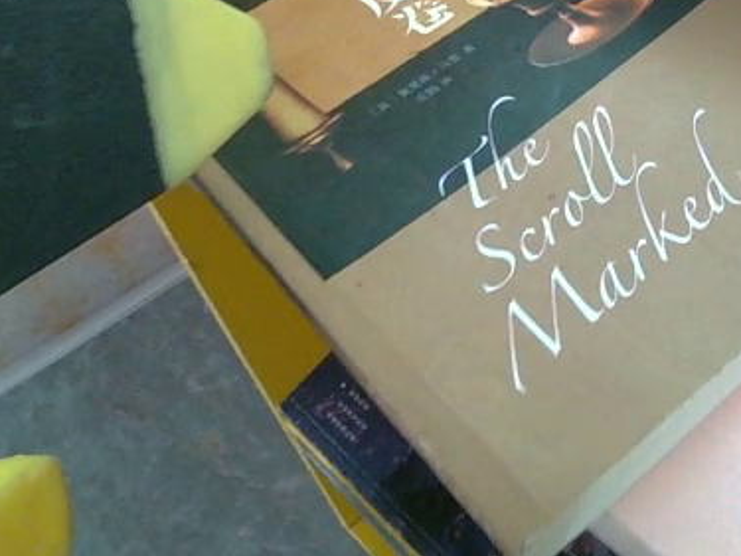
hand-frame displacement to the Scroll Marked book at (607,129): Right 3.9 centimeters, up 1.6 centimeters, forward 8.2 centimeters.
